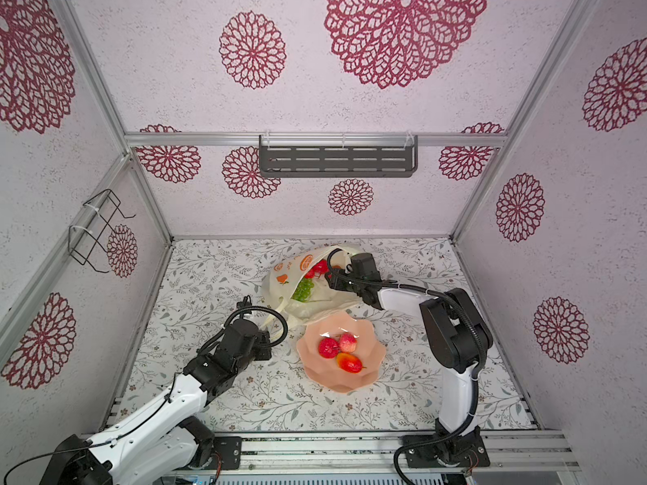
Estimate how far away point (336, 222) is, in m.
1.238
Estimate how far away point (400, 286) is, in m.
0.702
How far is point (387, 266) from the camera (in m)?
1.151
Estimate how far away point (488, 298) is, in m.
1.107
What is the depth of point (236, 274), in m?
1.119
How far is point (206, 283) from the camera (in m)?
1.095
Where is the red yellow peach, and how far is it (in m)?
(348, 343), 0.885 m
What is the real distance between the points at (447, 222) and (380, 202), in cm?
31.3
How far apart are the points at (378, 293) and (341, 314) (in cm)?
22.2
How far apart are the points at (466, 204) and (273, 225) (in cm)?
75.0
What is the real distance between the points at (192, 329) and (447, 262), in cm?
95.2
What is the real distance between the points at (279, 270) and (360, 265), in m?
0.308
